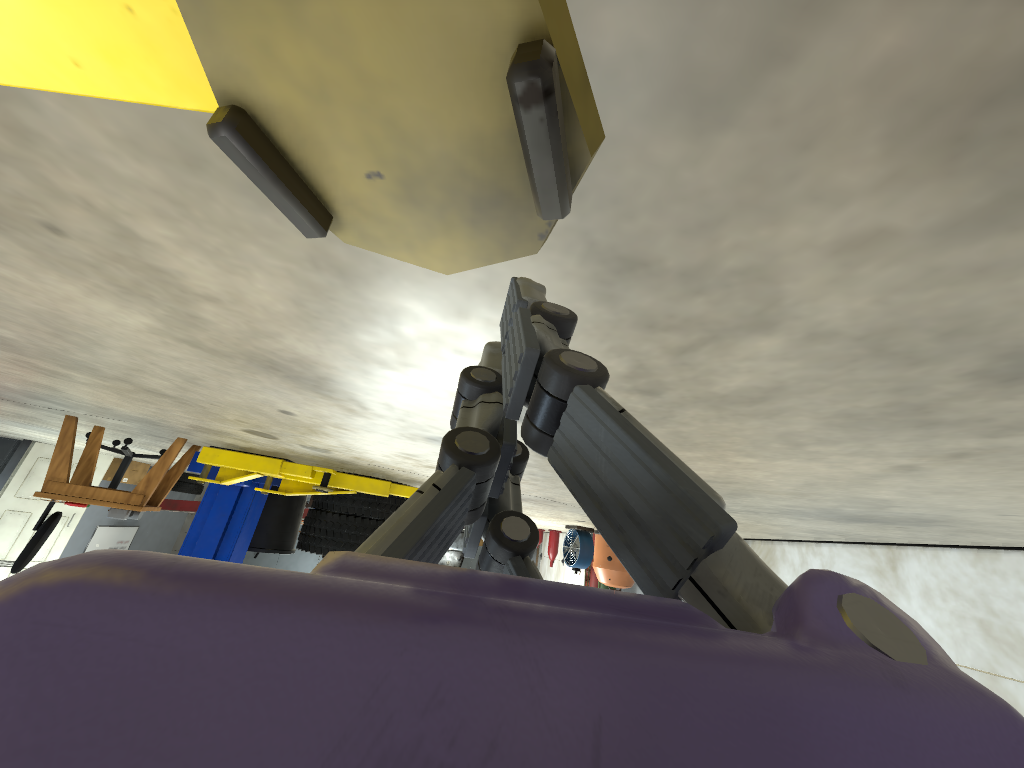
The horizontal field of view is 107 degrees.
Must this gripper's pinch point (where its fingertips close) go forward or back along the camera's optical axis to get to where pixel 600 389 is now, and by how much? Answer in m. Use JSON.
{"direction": "back", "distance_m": 0.070}

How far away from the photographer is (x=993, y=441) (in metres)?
0.723

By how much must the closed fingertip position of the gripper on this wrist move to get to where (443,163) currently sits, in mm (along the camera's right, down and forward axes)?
(-20, -78, -11)

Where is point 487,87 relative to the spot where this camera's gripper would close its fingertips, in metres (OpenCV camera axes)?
(-0.003, -0.085, -0.036)

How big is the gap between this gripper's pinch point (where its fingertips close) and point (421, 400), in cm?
90.9

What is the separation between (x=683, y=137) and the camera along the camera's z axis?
0.298 meters

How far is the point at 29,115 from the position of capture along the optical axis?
0.370 metres

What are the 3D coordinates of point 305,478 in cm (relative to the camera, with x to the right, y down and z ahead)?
(-144.4, 66.1, 267.2)

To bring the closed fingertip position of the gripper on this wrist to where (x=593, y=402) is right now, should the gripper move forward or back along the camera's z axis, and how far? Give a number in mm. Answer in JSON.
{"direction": "back", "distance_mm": 76}

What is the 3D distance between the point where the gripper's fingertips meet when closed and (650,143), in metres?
0.274

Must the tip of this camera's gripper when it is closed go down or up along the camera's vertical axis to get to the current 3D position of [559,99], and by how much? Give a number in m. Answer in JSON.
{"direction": "up", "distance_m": 0.078}

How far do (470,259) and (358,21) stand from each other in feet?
0.298

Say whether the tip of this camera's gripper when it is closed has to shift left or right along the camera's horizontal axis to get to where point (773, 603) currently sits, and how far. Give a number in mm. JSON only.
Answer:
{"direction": "right", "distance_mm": 37}

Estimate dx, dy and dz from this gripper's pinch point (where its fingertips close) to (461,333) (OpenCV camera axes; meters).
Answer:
(-0.081, -0.085, 0.498)

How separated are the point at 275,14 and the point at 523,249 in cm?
10.4

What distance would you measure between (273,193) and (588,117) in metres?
0.117

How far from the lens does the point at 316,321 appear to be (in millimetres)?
685

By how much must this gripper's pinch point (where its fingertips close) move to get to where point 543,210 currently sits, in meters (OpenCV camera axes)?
(0.015, -0.059, -0.015)

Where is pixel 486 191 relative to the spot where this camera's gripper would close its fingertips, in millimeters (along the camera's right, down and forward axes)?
(-5, -72, -3)

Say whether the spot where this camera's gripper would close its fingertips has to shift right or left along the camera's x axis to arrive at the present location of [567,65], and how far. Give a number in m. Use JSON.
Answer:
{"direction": "right", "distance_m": 0.020}
